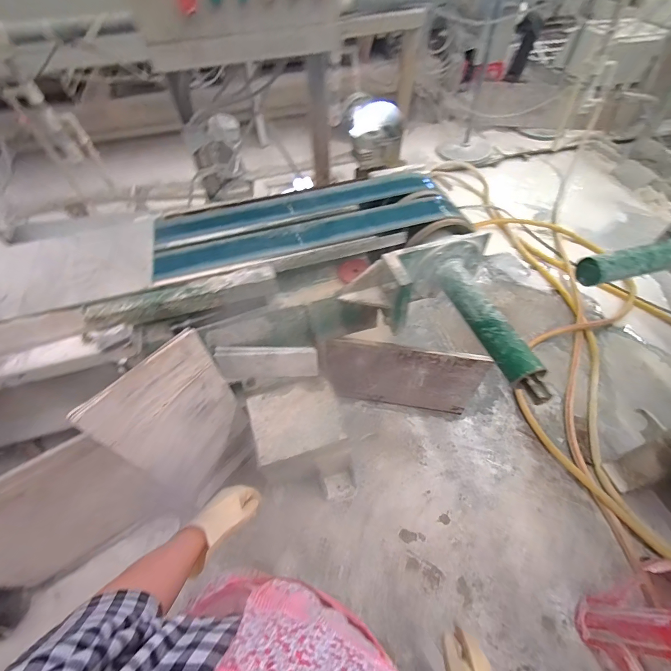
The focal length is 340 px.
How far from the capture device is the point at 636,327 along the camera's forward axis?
1.766 m

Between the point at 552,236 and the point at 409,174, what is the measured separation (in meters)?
1.371

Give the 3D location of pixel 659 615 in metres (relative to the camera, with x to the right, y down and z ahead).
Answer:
(0.796, 0.689, 0.809)

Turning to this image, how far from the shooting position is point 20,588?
1.038m

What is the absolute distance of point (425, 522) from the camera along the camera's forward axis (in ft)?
3.869

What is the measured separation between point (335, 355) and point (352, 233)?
0.460m

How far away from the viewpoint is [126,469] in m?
0.965

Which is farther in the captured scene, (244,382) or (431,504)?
(431,504)

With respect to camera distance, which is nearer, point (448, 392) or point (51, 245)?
point (51, 245)

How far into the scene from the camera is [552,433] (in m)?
1.370

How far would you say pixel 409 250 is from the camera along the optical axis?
97.8 centimetres

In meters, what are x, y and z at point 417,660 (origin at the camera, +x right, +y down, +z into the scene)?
(0.236, 0.942, 0.957)

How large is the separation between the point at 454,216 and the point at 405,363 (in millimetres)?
513

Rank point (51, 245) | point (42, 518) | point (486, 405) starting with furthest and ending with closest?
point (486, 405), point (51, 245), point (42, 518)

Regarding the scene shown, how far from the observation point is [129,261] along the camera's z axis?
937 millimetres

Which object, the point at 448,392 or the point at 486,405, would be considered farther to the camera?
the point at 486,405

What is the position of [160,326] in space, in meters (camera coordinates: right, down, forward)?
(-0.494, -0.023, 0.968)

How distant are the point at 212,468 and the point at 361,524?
0.566 meters

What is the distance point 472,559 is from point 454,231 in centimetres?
106.4

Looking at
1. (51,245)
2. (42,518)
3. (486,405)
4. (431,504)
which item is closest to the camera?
(42,518)

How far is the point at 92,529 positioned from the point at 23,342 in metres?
0.633

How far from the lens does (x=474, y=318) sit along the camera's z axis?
0.911 metres

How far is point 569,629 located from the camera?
100.7cm
